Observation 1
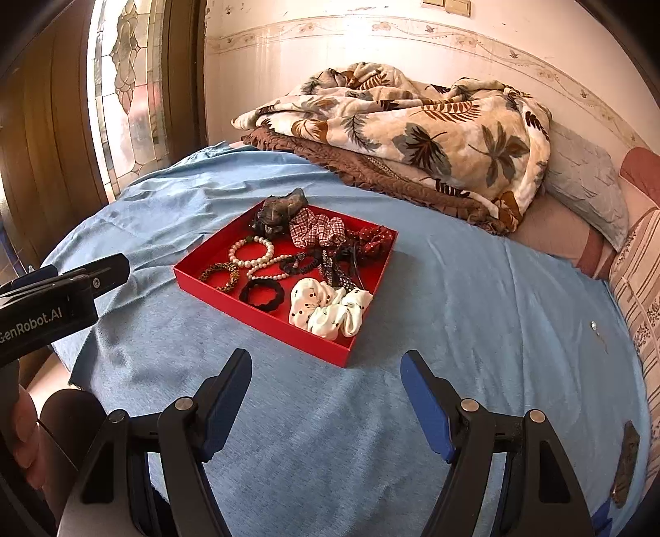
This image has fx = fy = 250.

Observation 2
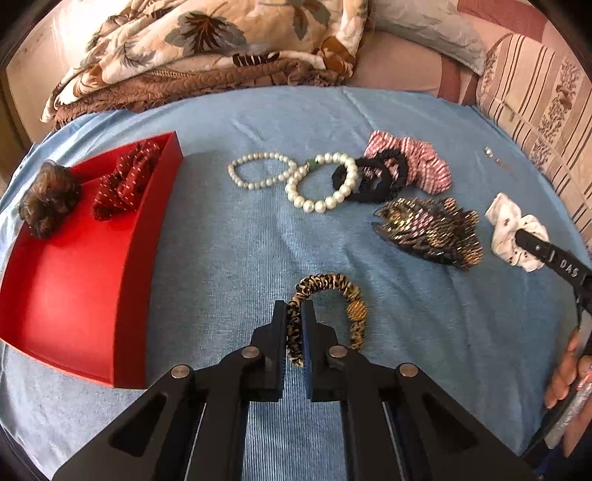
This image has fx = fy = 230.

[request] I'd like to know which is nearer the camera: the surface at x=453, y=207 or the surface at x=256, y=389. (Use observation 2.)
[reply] The surface at x=256, y=389
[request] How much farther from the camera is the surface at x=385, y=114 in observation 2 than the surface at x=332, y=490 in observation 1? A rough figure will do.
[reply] 137 mm
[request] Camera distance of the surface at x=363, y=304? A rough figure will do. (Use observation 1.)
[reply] ~255 mm
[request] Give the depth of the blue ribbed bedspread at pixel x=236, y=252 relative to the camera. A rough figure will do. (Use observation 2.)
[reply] ~160 mm
